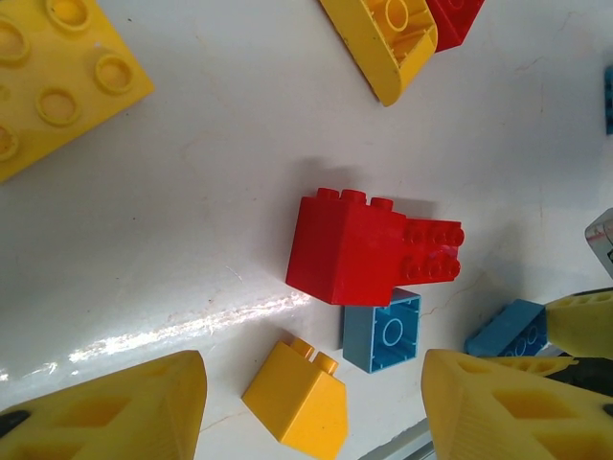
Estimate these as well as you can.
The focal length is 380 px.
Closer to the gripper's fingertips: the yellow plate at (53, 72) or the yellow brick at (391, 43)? yellow plate
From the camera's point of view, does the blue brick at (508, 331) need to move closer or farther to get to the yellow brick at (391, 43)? closer
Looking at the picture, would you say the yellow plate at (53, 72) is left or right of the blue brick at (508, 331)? left
